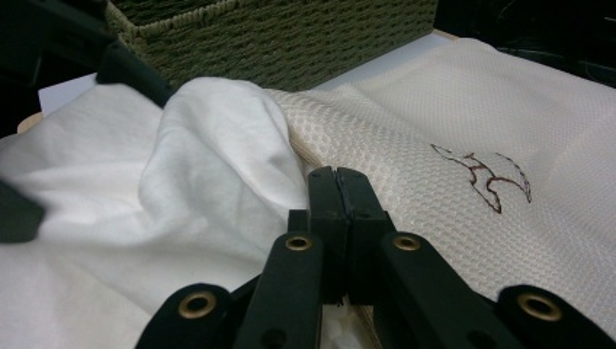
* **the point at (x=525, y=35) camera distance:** 1588 millimeters
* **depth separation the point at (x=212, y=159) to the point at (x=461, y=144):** 164 millimeters
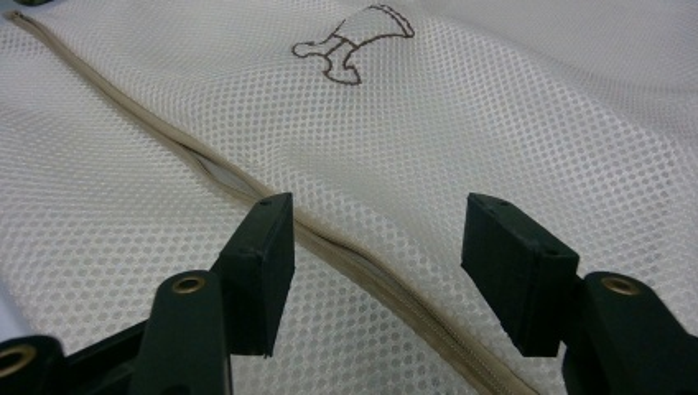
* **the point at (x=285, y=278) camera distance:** 88 millimeters
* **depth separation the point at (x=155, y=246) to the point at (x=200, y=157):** 33 millimeters
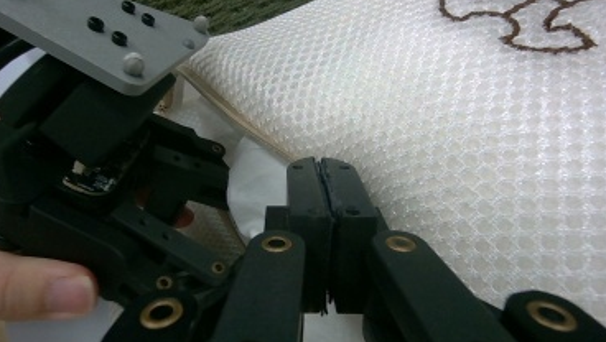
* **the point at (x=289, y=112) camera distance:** 152 millimeters
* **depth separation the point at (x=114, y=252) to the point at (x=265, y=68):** 50 millimeters
